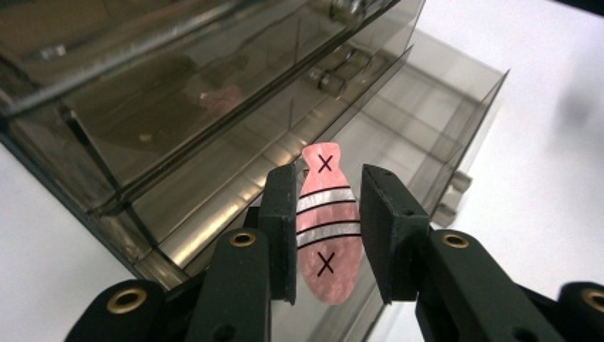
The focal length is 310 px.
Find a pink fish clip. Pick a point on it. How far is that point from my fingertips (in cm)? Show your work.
Where the fingertips would meet: pixel (328, 191), depth ≈ 11.4 cm
Pink fish clip: pixel (328, 218), depth ≈ 9.4 cm
Ahead = object depth - fingertip depth = 9.4 - 11.4 = -2.0 cm
Right of the fingertips ≈ -0.2 cm
Down from the fingertips ≈ 0.7 cm
Straight-line distance = sqrt(ahead^2 + right^2 + down^2) = sqrt((-2.0)^2 + (-0.2)^2 + 0.7^2) = 2.1 cm
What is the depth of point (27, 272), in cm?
12.8
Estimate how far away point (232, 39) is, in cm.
7.9
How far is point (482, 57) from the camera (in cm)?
26.4
